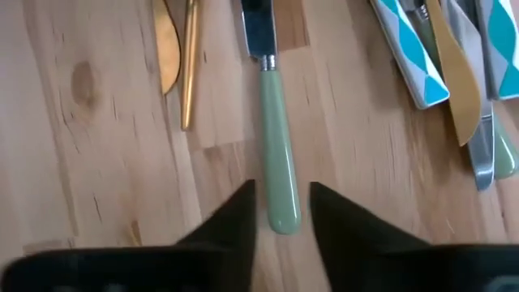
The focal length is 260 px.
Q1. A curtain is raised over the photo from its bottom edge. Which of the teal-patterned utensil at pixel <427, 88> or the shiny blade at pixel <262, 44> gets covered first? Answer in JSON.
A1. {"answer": "the teal-patterned utensil"}

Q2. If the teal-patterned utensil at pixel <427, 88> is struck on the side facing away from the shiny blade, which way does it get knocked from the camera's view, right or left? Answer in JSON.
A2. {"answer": "left"}

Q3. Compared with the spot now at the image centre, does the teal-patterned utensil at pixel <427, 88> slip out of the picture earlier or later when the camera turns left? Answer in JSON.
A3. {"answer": "earlier"}

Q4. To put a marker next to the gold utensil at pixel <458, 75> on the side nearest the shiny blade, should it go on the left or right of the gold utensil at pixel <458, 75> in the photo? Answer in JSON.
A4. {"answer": "left"}

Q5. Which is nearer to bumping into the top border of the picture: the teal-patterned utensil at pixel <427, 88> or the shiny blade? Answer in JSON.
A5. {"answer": "the shiny blade"}

